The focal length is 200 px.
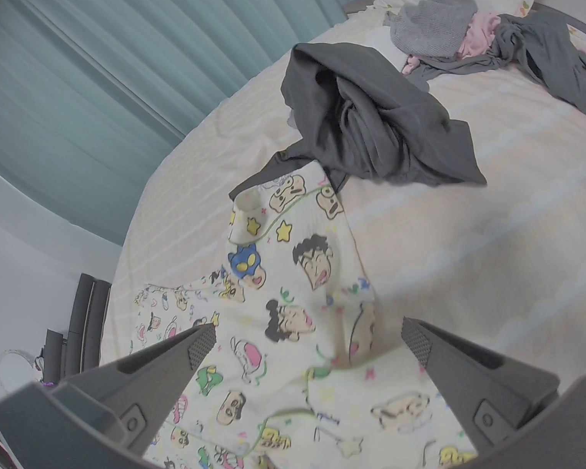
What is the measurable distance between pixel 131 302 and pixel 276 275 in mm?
559

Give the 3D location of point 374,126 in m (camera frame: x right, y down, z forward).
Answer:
(0.065, -0.086, 0.139)

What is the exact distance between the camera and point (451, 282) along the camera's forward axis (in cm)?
12.8

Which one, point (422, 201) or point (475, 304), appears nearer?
point (475, 304)

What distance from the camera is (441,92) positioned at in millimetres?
202

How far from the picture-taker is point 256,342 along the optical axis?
0.20 metres

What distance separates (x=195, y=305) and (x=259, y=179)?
0.22 meters

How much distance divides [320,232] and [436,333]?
14.5cm

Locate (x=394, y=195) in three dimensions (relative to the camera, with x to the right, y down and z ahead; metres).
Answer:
(0.104, -0.039, 0.187)

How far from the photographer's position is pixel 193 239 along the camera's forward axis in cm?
38.4

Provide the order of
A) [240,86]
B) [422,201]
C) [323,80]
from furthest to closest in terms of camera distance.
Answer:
[240,86]
[422,201]
[323,80]

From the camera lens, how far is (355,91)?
0.14 meters

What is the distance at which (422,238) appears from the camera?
15.5cm

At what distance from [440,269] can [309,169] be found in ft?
0.56

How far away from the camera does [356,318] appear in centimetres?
13.6

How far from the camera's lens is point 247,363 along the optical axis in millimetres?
192

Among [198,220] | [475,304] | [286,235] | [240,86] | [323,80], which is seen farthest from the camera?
[240,86]

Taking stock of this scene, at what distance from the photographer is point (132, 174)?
1.31m

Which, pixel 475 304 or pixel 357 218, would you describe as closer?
pixel 475 304

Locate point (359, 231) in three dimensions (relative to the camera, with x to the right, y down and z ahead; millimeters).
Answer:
(66, -3, 191)

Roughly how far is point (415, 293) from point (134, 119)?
1.66 m

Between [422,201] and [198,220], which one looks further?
[198,220]

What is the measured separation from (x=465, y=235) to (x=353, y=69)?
166 mm
